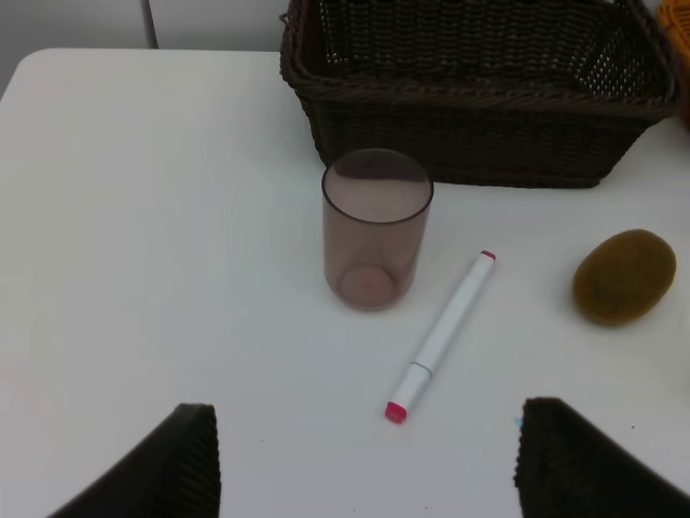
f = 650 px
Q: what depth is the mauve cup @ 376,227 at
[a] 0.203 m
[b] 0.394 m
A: b
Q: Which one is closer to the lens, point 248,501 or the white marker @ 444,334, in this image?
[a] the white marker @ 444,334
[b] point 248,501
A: b
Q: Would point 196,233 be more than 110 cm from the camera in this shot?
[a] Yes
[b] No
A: b
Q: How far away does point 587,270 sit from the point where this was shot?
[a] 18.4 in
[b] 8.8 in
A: a
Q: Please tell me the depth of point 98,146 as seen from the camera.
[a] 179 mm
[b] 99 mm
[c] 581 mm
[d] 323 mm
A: c
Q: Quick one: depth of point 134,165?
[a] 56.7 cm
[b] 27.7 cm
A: a
